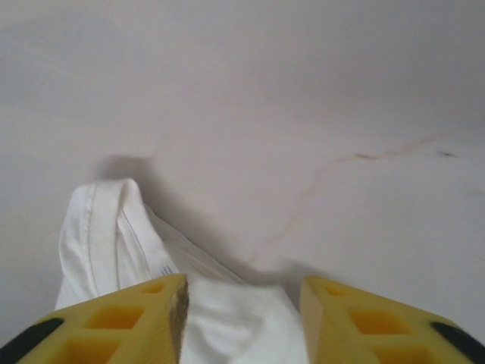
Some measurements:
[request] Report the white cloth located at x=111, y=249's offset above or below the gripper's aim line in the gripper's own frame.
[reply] 7.8 cm down
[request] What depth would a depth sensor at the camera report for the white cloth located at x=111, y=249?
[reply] 22.9 cm
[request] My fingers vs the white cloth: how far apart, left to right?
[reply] 10.2 cm to the left
